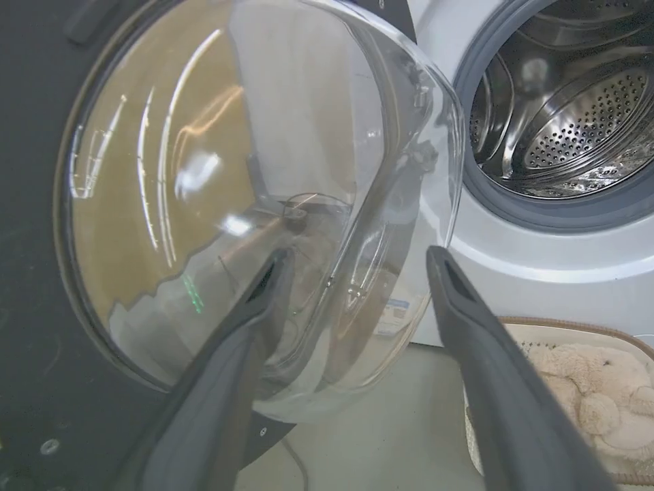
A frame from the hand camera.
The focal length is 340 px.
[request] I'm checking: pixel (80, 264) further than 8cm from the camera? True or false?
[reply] true
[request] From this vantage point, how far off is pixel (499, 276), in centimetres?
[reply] The depth is 52.2cm.
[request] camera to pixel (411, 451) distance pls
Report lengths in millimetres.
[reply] Close to 551mm.
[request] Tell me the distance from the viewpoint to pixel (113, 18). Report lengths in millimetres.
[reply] Depth: 149mm.
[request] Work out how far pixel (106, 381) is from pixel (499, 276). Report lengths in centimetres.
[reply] Around 51.9cm.
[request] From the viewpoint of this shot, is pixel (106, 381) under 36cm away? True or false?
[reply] true
